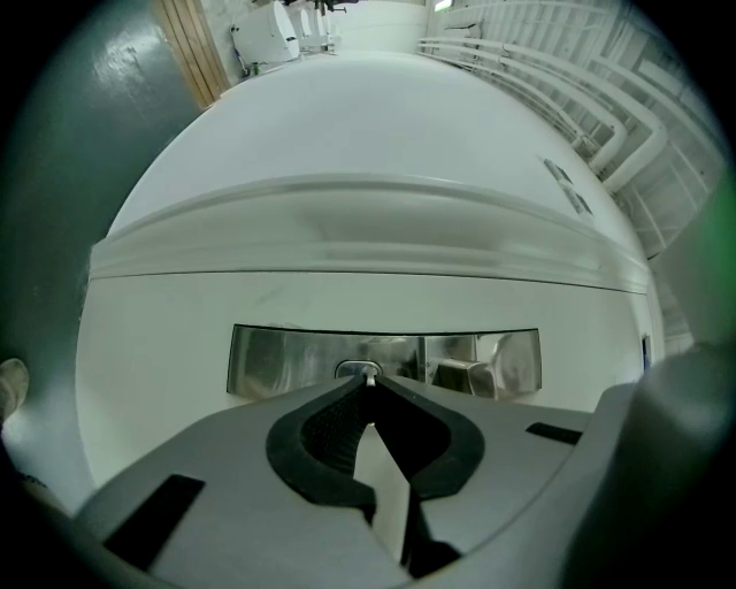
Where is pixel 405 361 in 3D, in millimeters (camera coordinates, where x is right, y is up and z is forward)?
(30, -57, 133)

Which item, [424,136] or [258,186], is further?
[424,136]

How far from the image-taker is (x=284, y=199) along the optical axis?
165 millimetres

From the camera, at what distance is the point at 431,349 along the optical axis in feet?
0.444

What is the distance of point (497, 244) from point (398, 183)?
0.129 meters

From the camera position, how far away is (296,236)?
164 mm

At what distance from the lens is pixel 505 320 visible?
14.9 cm

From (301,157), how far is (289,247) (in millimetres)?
133

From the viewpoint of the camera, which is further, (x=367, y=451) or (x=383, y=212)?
(x=383, y=212)

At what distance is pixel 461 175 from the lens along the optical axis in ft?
0.570

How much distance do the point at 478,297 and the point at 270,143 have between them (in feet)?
1.193

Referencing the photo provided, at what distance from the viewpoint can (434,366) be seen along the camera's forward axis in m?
0.131

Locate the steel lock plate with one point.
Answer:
[276, 358]

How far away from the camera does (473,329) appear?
145 millimetres

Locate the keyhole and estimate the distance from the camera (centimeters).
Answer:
[350,371], 13.1 centimeters

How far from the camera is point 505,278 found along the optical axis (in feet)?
0.543

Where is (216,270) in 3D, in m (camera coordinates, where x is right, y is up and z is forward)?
(-0.175, 0.023, 0.163)

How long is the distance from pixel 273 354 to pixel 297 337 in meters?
0.028

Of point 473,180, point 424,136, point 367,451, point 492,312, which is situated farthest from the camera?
point 424,136
